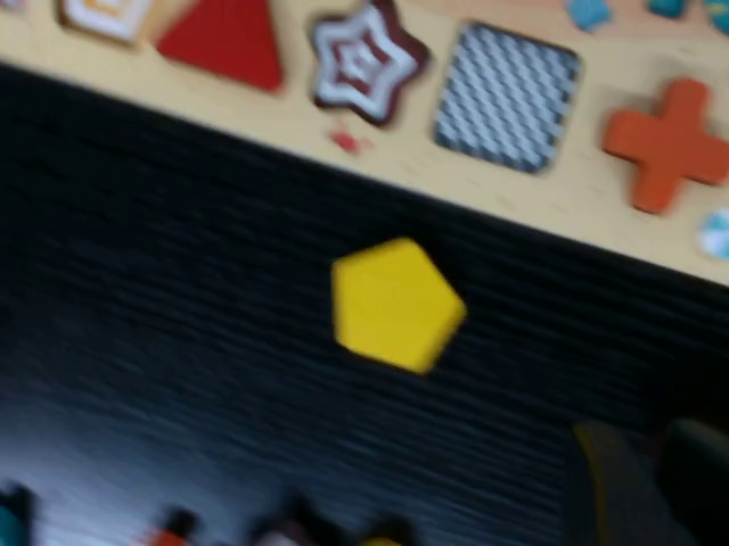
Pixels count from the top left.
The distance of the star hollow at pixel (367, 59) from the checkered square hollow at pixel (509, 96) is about 1.6 inches.
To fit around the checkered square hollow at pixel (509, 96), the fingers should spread 1.3 inches.
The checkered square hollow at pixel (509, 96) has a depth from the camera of 7.4 inches.
